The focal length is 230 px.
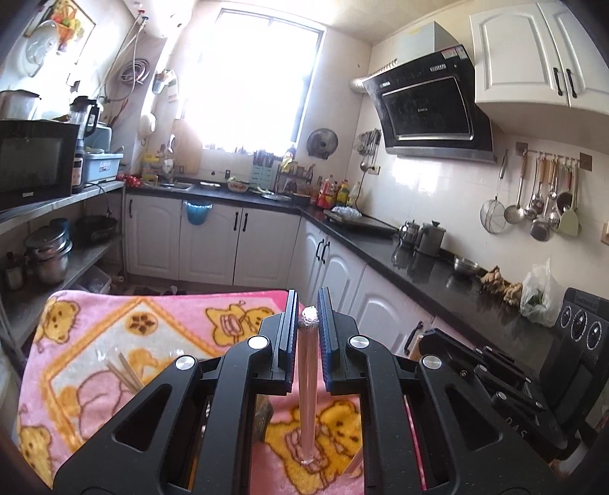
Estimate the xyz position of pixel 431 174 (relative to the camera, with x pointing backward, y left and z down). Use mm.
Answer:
(-1249, -785, -420)

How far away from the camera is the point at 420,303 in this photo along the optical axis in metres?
0.612

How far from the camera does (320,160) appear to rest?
2.082 metres

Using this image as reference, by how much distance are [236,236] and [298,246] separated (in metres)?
0.431

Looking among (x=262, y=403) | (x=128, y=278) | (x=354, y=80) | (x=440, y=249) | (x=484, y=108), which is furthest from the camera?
(x=354, y=80)

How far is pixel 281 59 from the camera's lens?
5.896 feet

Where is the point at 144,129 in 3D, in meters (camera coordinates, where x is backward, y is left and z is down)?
(-1.350, 1.233, -0.880)

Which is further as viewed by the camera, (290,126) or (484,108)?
(290,126)

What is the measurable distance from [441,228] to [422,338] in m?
1.149

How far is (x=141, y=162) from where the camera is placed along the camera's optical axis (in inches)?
60.23

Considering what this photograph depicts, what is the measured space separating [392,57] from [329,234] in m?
1.850

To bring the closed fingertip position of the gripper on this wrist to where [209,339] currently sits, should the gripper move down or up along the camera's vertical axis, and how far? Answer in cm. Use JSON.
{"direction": "down", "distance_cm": 19.3}

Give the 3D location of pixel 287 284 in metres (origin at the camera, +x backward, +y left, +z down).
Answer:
(-1.792, 0.130, 0.318)

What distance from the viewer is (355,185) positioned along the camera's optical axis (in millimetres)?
1855

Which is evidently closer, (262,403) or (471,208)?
(262,403)

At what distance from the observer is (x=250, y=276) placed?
168.7cm

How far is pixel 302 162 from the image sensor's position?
6.703 ft

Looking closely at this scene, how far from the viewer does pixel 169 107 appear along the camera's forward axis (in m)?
1.525

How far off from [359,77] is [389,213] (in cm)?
155.4

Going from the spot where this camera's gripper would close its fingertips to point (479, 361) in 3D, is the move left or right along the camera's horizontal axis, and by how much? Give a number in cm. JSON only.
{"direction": "right", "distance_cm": 11.5}

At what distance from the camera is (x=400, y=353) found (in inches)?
26.08

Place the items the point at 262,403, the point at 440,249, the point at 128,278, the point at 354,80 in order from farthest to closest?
1. the point at 354,80
2. the point at 128,278
3. the point at 440,249
4. the point at 262,403

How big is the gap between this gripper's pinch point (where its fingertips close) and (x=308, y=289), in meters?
1.318

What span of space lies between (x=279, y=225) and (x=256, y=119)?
1.092 m

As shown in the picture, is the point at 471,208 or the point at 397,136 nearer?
the point at 471,208

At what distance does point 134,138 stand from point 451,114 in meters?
2.068

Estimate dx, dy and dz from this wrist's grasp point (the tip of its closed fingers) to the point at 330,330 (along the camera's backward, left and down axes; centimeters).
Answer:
(4.6, -1.0, -0.1)
